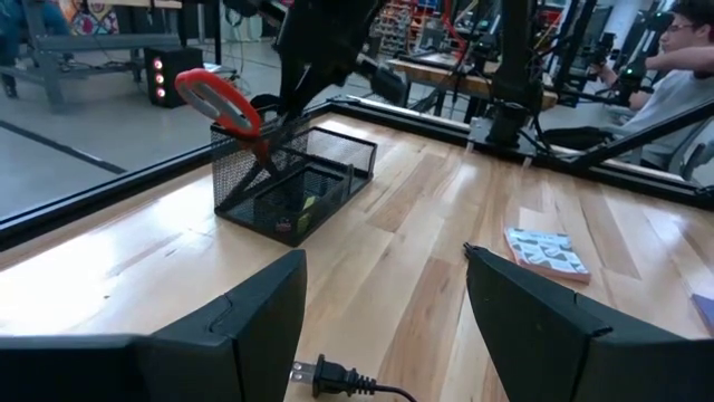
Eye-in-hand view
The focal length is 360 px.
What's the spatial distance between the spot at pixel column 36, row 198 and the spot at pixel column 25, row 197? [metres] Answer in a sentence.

As the crow flies, the spot at pixel column 36, row 198 to the spot at pixel column 25, row 197 is 0.052 m.

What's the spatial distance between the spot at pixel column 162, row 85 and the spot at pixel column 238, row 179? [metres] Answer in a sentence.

As the crow flies, the spot at pixel column 162, row 85 to the spot at pixel column 238, row 179 is 3.045 m.

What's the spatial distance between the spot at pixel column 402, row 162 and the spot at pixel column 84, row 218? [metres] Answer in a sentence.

As the crow flies, the spot at pixel column 402, row 162 to the spot at pixel column 84, row 218 is 0.403 m.

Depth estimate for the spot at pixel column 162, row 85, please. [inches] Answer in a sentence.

The depth of the spot at pixel column 162, row 85 is 113.0 in.

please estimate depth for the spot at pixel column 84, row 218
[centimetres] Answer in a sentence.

In this image, the depth of the spot at pixel column 84, row 218 is roughly 33.5 cm.

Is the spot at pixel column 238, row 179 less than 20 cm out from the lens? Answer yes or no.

No

